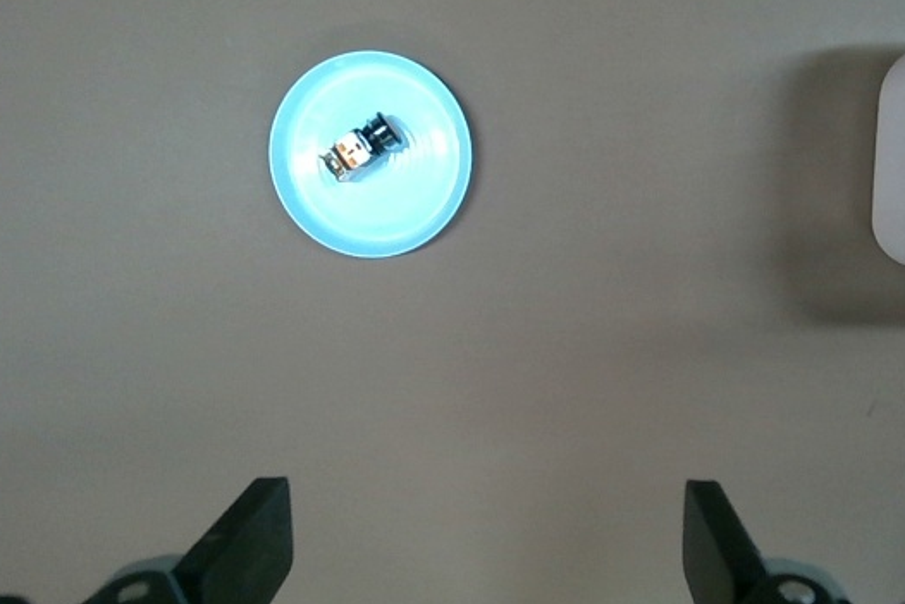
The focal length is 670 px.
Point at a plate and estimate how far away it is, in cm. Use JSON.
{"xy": [415, 209], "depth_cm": 61.5}
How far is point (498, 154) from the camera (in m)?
0.616
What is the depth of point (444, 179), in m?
0.609
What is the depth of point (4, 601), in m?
0.100
